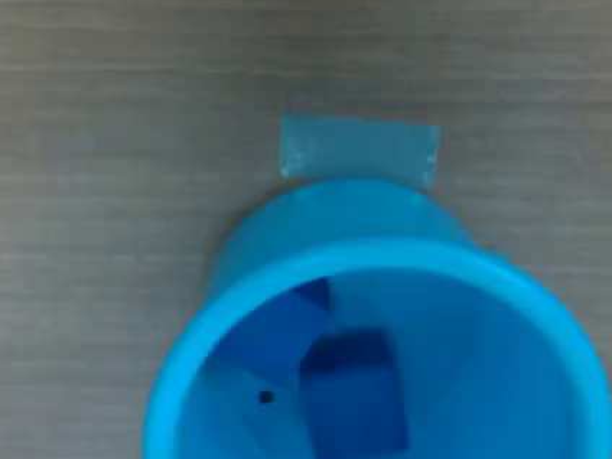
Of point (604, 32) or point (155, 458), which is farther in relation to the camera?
point (604, 32)

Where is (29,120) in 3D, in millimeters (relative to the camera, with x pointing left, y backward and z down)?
(74, -235, -29)

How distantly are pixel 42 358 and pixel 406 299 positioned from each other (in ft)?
0.354

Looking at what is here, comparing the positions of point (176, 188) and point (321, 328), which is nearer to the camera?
point (321, 328)

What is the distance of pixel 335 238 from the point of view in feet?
0.577

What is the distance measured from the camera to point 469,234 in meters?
0.249

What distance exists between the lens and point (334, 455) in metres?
0.249

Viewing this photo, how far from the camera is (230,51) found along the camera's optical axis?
232 millimetres

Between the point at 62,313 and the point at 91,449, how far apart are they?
4.6 centimetres

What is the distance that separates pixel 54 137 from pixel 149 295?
0.052 m

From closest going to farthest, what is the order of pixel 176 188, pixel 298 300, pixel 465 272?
pixel 465 272 → pixel 298 300 → pixel 176 188

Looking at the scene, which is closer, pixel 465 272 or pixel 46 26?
pixel 465 272

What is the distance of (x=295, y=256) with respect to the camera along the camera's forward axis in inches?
6.83

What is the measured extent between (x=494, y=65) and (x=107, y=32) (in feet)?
0.337

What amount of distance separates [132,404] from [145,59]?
10.4 centimetres

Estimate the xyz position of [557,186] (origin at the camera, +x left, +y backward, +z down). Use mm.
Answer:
(-71, -250, -12)

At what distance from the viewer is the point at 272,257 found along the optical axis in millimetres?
179

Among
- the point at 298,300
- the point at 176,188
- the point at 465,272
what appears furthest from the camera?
the point at 176,188

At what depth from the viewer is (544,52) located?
0.237 meters

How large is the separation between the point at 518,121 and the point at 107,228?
0.118m

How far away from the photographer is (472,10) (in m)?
0.232

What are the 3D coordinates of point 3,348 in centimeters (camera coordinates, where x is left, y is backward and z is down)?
(8.8, -25.8, 3.5)

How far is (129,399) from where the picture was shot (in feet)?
0.872
